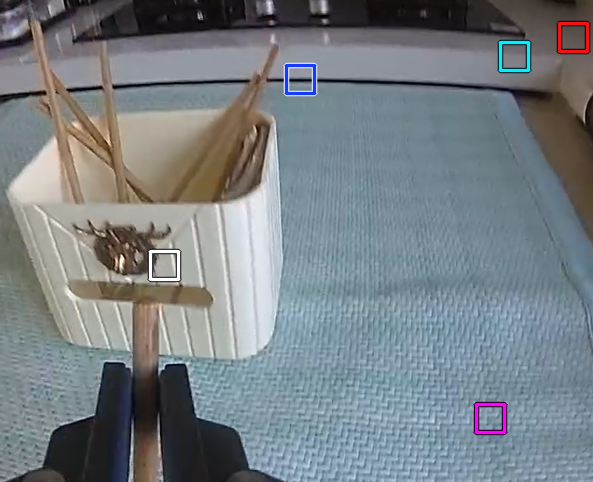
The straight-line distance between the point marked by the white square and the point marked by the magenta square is 8.8 inches.
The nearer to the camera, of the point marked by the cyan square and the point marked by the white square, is the point marked by the white square.
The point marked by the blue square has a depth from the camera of 28.6 inches.
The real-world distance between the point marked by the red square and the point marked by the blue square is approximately 19.0 inches.
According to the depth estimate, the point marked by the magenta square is 12.3 inches from the camera.
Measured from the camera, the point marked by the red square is 30.1 inches away.
